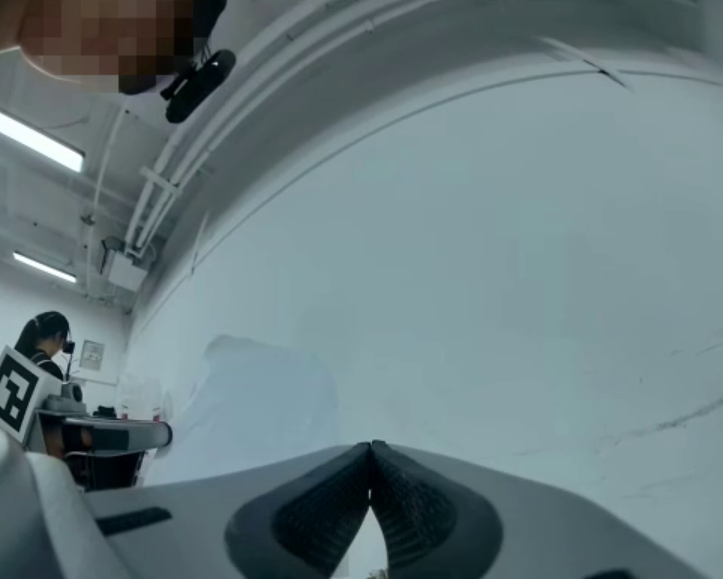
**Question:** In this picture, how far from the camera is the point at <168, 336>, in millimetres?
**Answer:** 1318 millimetres

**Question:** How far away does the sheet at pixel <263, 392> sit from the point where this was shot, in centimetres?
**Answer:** 59 centimetres

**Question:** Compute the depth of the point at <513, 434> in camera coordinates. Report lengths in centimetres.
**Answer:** 26 centimetres

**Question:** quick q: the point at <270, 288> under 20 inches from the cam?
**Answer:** no

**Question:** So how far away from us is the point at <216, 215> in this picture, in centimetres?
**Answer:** 154 centimetres

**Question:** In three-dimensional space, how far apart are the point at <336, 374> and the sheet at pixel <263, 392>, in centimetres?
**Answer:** 27 centimetres

